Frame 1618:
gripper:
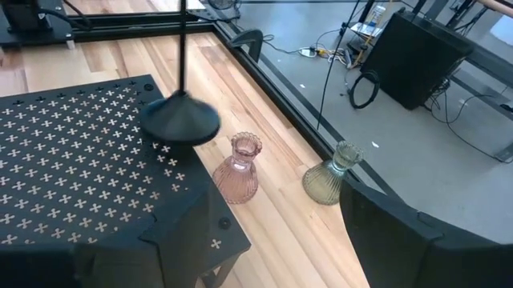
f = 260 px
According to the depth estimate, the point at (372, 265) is 8.3 centimeters from the camera.
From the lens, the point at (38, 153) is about 20.3 centimeters away.
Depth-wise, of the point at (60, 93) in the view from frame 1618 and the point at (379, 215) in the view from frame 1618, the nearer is the point at (379, 215) in the view from frame 1618.
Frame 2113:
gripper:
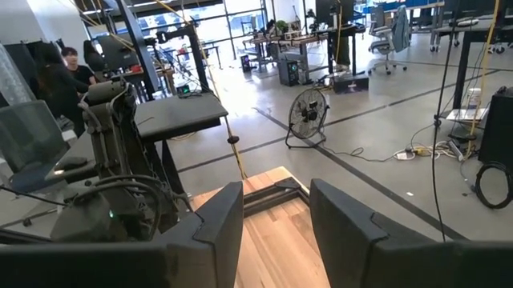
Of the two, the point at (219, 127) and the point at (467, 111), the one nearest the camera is the point at (467, 111).
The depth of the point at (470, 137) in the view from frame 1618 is 211.8 centimeters.
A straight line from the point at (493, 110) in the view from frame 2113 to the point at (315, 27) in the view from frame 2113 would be 334.6 centimeters long.
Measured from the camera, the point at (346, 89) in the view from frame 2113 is 423.3 centimeters away.
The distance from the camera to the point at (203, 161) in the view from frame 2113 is 295.9 centimeters.
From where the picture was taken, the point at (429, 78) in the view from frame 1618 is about 198.2 centimeters away.
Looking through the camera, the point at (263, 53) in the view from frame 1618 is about 229.2 centimeters away.
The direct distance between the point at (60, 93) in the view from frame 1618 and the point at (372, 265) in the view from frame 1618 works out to 29.1 centimeters.
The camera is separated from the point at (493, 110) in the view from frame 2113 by 181.3 centimeters.
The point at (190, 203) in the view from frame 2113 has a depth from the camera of 79.7 centimeters.
